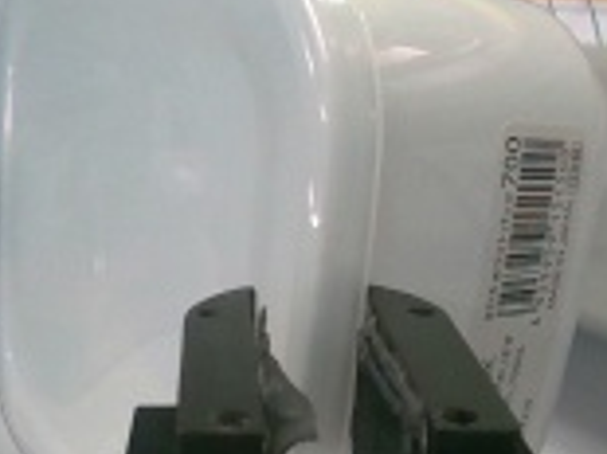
Euclidean the surface at 401,264–the surface at 342,373	0.022 meters.
the surface at 201,174 distance to camera	0.138 meters.
the surface at 178,232 depth value	0.150 meters.
the surface at 452,131 depth estimate	0.124 meters.
